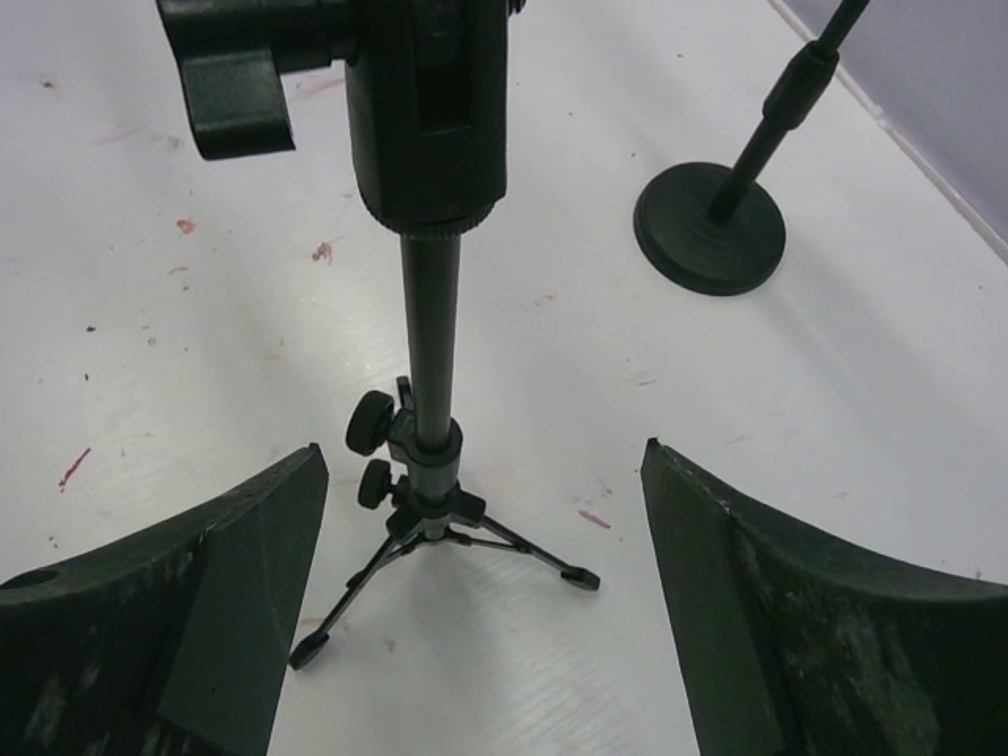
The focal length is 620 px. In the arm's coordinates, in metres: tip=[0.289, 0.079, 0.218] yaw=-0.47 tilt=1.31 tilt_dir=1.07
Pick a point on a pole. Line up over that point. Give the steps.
Pole: pixel (429, 315)
Going straight down, the gripper lands at: (451, 578)
Offset right in the image ≈ -0.014 m
Offset up in the image ≈ 0.022 m
Image right, in the arm's axes = (cos(yaw), sin(yaw)) = (cos(-0.47), sin(-0.47)) = (0.892, -0.453)
Image up, in the arm's axes = (-sin(yaw), cos(yaw)) = (0.453, 0.892)
Move = offset right × image right + offset up × image up = -0.014 × (0.892, -0.453) + 0.022 × (0.453, 0.892) = (-0.003, 0.026) m
Target = tip + move = (0.289, 0.079) + (-0.003, 0.026) = (0.286, 0.105) m
Length of the move = √((-0.003)² + 0.026²) = 0.026 m
Already lined up (within 0.02 m)? 0.026 ≥ 0.02, so no
